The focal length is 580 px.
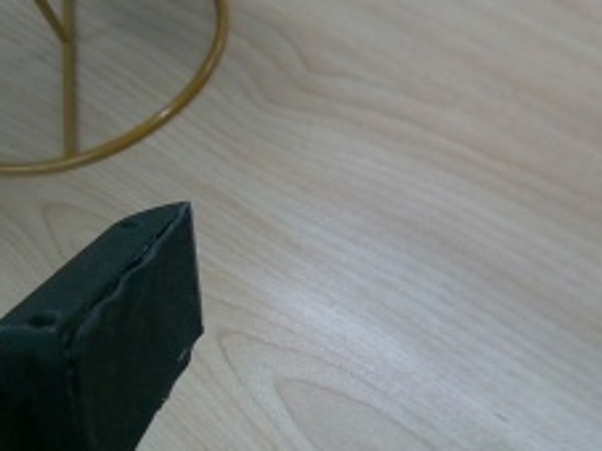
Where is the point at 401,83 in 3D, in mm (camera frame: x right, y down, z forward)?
(47, -66, 260)

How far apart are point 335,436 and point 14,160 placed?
185 millimetres

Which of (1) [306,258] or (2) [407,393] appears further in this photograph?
(1) [306,258]

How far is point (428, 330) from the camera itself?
0.674ft

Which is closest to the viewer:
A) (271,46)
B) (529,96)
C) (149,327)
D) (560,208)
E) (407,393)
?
(149,327)

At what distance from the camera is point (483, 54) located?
0.854 feet

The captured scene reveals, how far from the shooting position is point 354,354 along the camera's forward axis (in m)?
0.206

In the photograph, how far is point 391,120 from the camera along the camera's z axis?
0.251 meters

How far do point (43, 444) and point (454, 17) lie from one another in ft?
0.867

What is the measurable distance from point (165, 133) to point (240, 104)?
3.5cm

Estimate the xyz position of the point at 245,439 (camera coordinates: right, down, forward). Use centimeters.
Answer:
(-1.7, 7.1, 20.0)

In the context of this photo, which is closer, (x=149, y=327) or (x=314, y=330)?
(x=149, y=327)

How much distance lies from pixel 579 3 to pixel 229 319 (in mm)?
225

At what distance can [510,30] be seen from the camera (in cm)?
26.5

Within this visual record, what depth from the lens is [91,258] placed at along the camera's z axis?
79 millimetres

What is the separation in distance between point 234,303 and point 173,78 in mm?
121

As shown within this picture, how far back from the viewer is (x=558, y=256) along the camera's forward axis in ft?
0.685

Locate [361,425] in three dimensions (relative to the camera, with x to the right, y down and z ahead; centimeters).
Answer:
(2.1, 6.7, 19.5)

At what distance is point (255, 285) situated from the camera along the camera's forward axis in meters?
0.225

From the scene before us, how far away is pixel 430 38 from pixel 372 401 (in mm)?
172

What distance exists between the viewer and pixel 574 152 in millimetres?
228

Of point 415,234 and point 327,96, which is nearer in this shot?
point 415,234

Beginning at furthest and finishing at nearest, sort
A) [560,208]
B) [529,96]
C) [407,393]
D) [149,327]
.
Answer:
1. [529,96]
2. [560,208]
3. [407,393]
4. [149,327]
